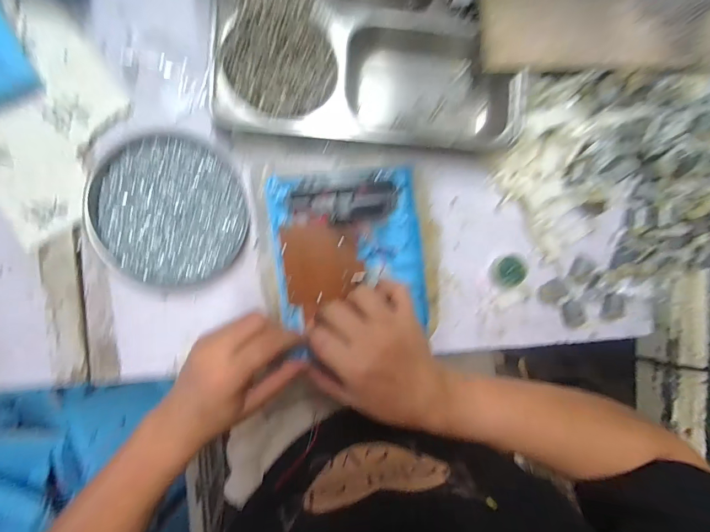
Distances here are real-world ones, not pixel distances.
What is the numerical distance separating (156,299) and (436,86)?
351mm

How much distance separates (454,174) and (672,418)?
15.13 inches

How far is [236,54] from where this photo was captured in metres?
0.292

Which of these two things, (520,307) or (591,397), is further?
(520,307)

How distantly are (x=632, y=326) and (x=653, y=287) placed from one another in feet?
0.164

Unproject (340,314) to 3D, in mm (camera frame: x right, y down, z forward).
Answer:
(-12, 40, 282)

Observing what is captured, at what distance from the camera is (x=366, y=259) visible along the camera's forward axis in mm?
321

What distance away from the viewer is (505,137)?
329 mm

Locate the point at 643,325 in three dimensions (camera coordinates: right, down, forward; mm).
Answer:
(334, 69, 399)

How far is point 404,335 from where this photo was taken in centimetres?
28.4

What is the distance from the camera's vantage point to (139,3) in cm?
32.1

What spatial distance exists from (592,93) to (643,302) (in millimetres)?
238

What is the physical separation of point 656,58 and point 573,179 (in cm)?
14.0

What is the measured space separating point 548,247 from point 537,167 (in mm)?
86

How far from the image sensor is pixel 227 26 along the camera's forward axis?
29.1 centimetres

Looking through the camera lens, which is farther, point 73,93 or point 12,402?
point 12,402

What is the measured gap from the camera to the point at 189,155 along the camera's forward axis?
31.9cm

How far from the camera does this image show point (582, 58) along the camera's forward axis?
0.336 m

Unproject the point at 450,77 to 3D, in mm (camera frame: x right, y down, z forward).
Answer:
(98, -195, 357)

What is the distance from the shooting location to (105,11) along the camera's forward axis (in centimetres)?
31.5

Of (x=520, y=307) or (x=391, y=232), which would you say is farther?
(x=520, y=307)
